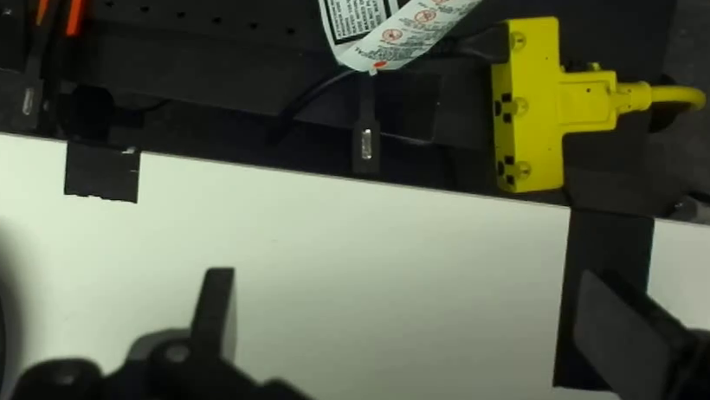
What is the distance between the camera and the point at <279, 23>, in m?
Approximately 0.432m.
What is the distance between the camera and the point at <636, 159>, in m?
Approximately 0.458m.
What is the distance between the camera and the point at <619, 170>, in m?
Approximately 0.458m.
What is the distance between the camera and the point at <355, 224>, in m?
Approximately 0.409m.
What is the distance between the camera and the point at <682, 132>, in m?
Approximately 1.217m.
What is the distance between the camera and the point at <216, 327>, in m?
Approximately 0.124m.
